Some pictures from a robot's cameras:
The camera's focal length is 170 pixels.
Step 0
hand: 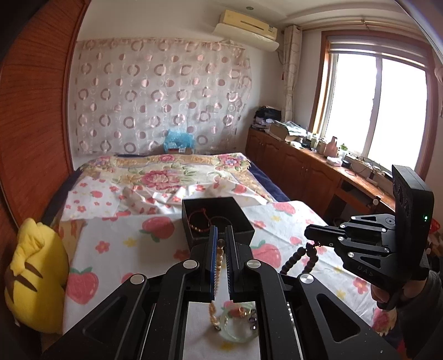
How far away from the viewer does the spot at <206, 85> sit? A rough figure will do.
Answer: Roughly 6 feet.
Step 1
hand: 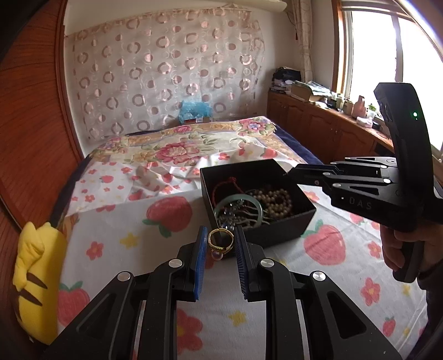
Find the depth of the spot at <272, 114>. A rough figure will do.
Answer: About 7 feet.
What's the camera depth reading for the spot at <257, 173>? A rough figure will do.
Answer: I'd estimate 1 foot.
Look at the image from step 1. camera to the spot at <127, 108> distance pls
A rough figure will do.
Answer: That's 5 feet.
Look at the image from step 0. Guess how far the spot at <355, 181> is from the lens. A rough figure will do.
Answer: I'd estimate 3 feet.
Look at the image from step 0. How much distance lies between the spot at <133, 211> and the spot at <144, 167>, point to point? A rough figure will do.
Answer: approx 2 feet
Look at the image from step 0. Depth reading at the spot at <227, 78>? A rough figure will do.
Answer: Looks like 6 feet.
